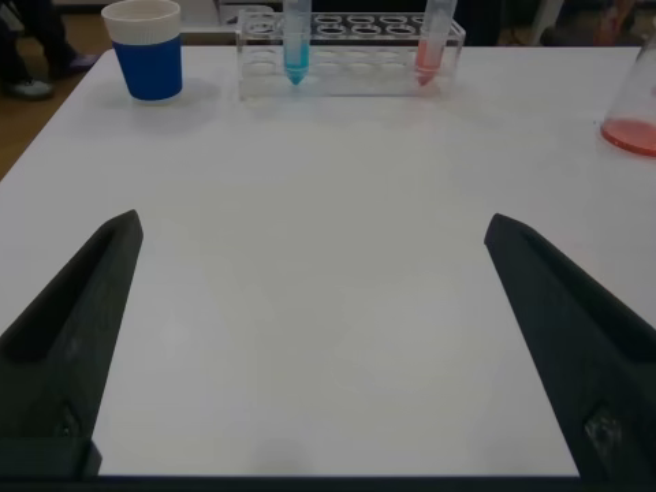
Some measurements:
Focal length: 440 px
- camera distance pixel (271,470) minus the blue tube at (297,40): -9.7 inches
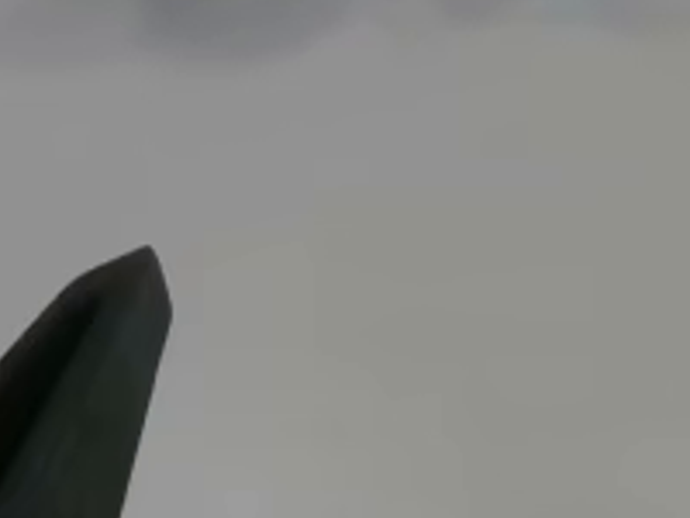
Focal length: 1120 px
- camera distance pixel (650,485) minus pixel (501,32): -7.3 inches
